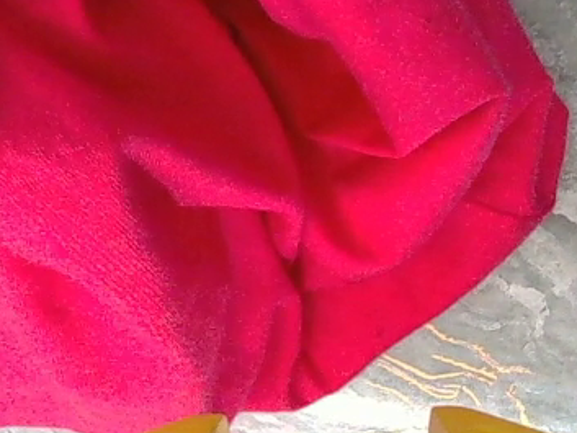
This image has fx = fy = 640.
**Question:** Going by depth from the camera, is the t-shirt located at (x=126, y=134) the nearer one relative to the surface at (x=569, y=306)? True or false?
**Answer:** True

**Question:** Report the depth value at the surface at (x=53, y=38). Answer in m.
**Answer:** I'd estimate 0.119 m.

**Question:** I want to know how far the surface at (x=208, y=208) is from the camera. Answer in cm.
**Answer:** The surface at (x=208, y=208) sits about 14.7 cm away.

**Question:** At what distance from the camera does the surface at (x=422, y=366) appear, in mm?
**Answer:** The camera is 227 mm from the surface at (x=422, y=366).

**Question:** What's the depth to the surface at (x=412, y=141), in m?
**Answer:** The surface at (x=412, y=141) sits about 0.138 m away.

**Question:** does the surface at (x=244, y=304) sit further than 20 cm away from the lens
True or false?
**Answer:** False

